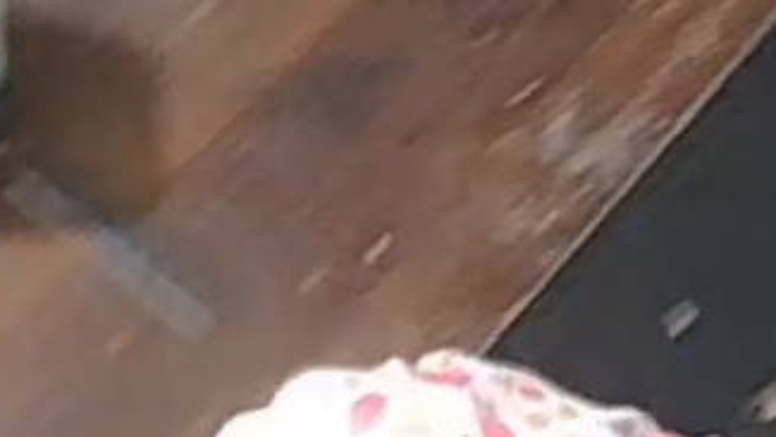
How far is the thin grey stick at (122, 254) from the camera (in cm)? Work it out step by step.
Opposite edges: (11, 172), (213, 330)
Actual size ≈ 8.4 cm
Apparent size = √((213 - 11)² + (330 - 172)²) = 256 px
Focal length ≈ 1470 px
Distance = focal length × actual size / apparent size = 1470 × 8.4 / 256 = 48.2 cm
